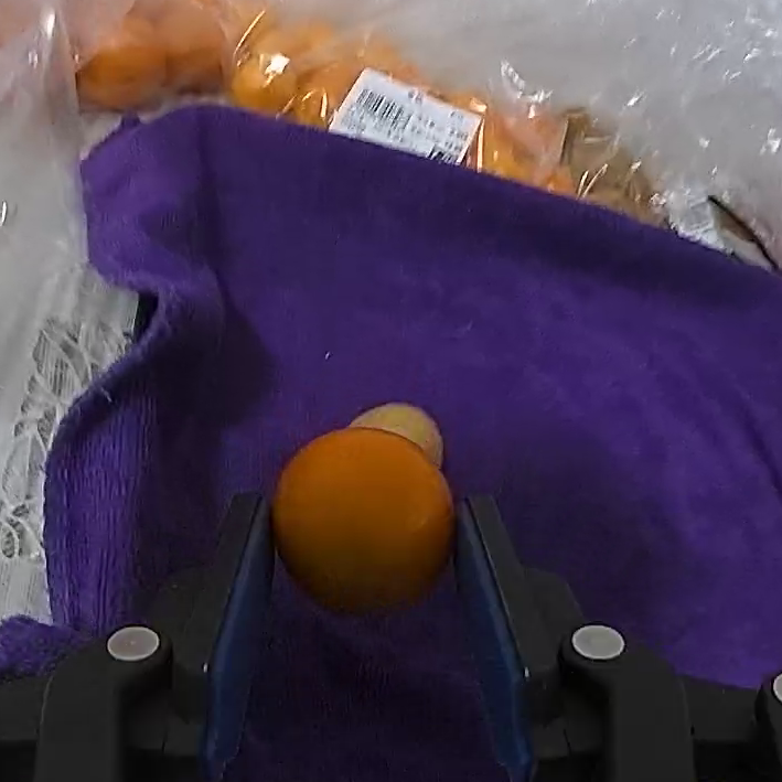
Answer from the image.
width check, the orange at (363, 511) vs 1 cm: is it wider
Return a boolean. True
What's the range from the camera to the purple cloth? 24.2 cm
